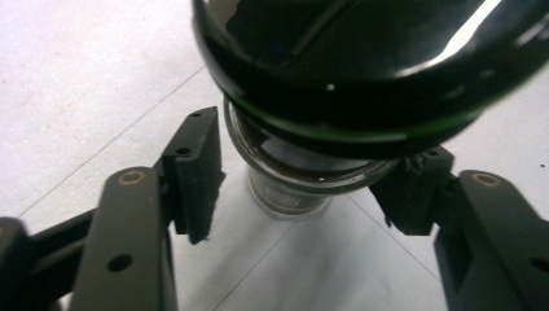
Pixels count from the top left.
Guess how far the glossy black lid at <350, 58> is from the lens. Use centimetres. Looks like 5.1 centimetres.
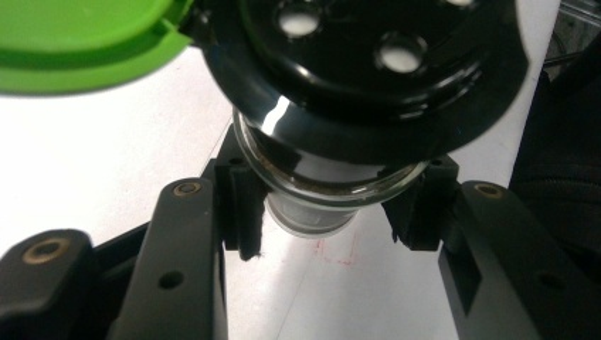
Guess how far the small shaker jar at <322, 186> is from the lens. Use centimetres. Looks like 8.0 centimetres.
